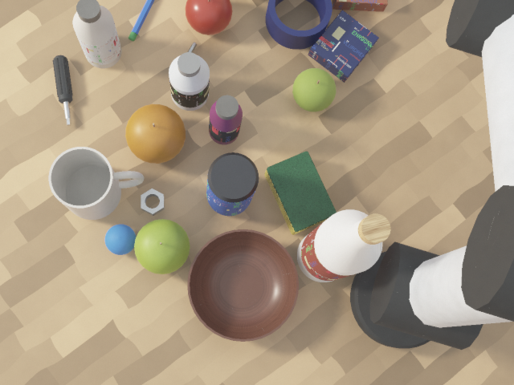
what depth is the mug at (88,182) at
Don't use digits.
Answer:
Ninety-seven centimetres.
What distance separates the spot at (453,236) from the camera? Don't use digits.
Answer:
One hundred one centimetres.
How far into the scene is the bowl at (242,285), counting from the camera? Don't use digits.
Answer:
Ninety-six centimetres.
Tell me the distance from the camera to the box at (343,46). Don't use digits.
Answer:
One hundred two centimetres.
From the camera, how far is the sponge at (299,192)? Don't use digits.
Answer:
Ninety-six centimetres.
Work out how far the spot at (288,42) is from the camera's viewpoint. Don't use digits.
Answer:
One hundred two centimetres.
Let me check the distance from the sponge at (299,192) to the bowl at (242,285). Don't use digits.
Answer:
Fifteen centimetres.
